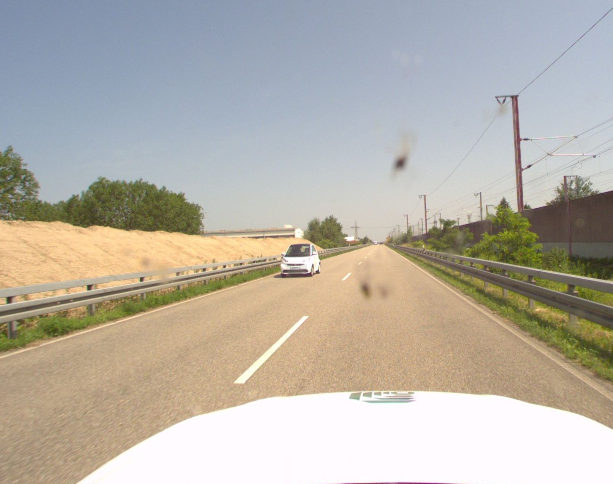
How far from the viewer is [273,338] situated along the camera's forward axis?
675cm

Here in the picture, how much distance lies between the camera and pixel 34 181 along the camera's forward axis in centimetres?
3299

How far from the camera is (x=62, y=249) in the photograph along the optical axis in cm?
1528

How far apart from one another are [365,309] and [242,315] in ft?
8.78

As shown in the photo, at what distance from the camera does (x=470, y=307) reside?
28.4 ft

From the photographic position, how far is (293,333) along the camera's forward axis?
22.8 ft

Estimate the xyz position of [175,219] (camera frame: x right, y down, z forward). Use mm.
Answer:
(-13345, -2372, 45681)

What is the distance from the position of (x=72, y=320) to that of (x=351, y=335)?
5.39 meters

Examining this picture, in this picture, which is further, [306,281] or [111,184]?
[111,184]

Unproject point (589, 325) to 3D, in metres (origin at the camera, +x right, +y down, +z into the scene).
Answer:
(5.01, 1.46, 6.31)

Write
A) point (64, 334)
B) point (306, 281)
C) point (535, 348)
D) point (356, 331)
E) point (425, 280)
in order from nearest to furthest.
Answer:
point (535, 348)
point (356, 331)
point (64, 334)
point (425, 280)
point (306, 281)

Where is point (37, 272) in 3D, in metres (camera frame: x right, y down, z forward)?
(-7.34, 0.84, 12.79)

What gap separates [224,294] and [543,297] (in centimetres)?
928

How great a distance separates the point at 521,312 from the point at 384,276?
10227mm

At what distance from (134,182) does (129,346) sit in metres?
40.7

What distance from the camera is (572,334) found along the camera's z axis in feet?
17.8

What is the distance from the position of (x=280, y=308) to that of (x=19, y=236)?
973 centimetres

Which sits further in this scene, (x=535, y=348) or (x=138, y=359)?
(x=138, y=359)

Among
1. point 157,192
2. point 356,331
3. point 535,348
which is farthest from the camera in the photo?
point 157,192

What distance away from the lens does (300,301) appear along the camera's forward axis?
35.1 feet

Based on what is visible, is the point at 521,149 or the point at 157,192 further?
the point at 157,192

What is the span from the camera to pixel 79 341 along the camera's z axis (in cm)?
748

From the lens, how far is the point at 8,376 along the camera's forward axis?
18.4 ft
